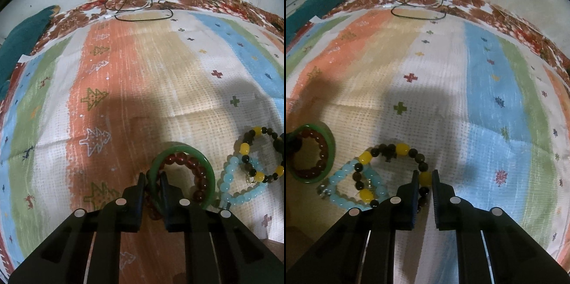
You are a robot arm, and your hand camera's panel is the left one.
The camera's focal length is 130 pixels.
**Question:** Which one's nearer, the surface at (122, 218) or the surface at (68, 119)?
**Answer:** The surface at (122, 218).

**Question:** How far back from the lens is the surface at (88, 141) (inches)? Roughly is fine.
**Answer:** 6 inches.

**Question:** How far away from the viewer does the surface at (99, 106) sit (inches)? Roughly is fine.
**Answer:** 7 inches.

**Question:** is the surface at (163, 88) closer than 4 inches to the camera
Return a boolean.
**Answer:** False

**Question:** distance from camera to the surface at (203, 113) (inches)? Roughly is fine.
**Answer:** 6 inches.

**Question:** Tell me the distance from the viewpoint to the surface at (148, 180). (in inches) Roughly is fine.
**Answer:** 5 inches.

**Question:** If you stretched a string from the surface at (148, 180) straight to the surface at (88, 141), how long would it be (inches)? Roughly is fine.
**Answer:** 3 inches.

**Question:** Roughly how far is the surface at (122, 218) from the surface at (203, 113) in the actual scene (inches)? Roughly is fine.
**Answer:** 6 inches.

